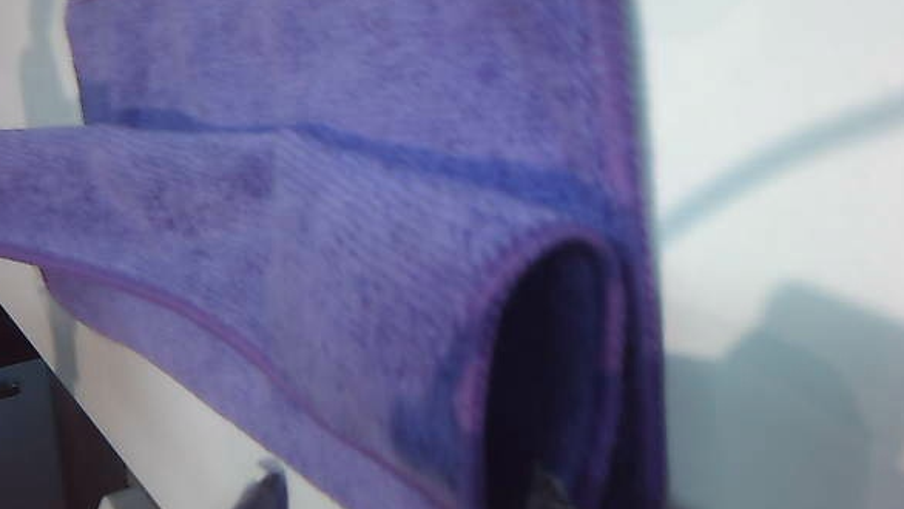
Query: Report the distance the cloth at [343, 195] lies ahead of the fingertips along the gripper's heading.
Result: 6.6 centimetres.
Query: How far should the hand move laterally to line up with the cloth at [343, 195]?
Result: 2.1 centimetres to the left.
